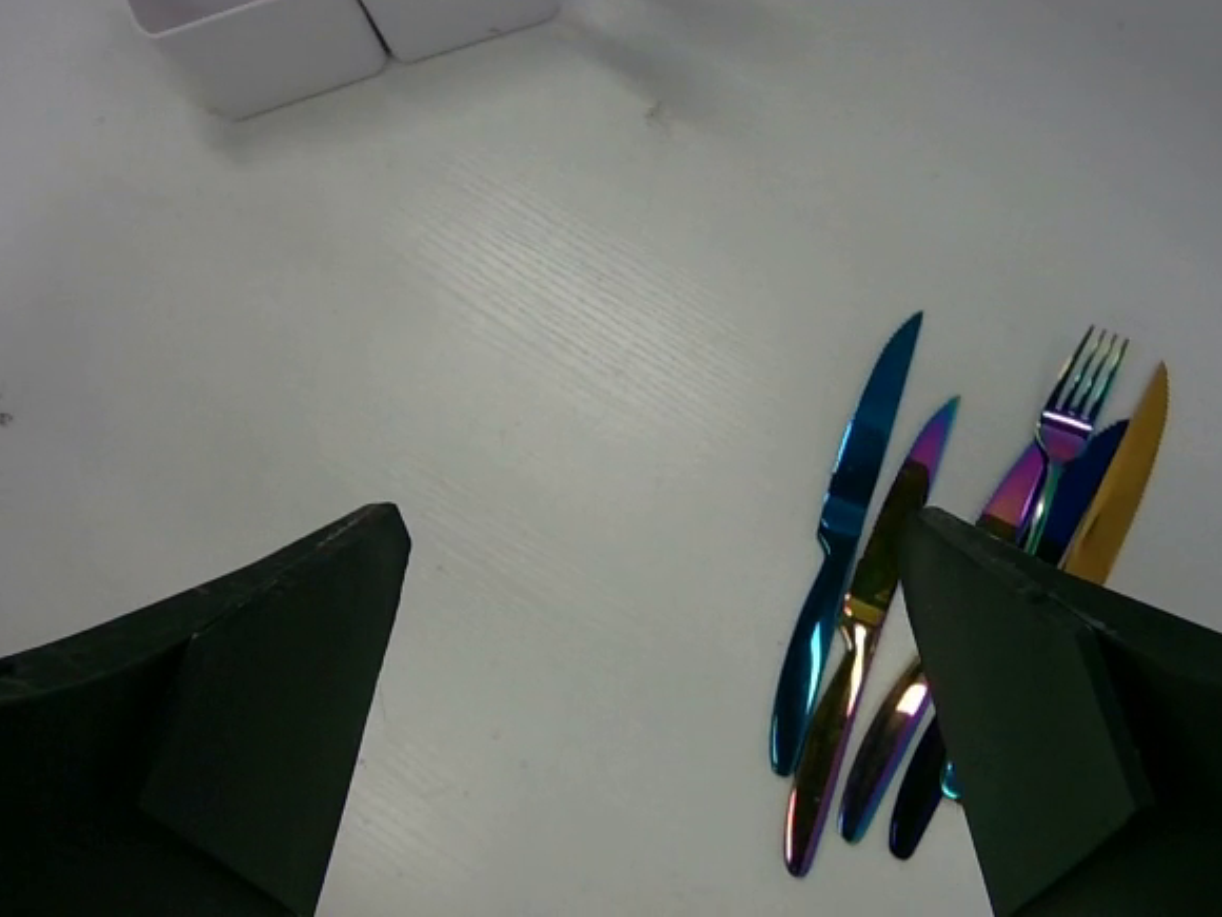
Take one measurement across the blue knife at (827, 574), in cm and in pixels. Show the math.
Actual span ~ 20.1 cm
Edge pixels: (773, 768), (895, 331)
Span in pixels = sqrt((895 - 773)**2 + (768 - 331)**2) = 454 px
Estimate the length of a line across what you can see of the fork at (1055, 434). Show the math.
Actual span ~ 2.2 cm
Edge pixels: (1038, 426), (1084, 448)
Span in pixels = sqrt((1084 - 1038)**2 + (448 - 426)**2) = 51 px
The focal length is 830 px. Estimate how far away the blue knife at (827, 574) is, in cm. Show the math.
Distance = focal length * actual span / span in pixels = 830 * 20.1 / 454 = 36.7 cm
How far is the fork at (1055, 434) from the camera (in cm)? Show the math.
Distance = focal length * actual span / span in pixels = 830 * 2.2 / 51 = 35.8 cm
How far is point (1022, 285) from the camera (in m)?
0.390
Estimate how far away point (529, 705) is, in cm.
35.8
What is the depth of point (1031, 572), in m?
0.105
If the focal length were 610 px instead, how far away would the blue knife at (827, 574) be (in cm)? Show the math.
Distance = focal length * actual span / span in pixels = 610 * 20.1 / 454 = 27.0 cm
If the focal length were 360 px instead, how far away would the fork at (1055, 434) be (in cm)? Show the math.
Distance = focal length * actual span / span in pixels = 360 * 2.2 / 51 = 15.5 cm
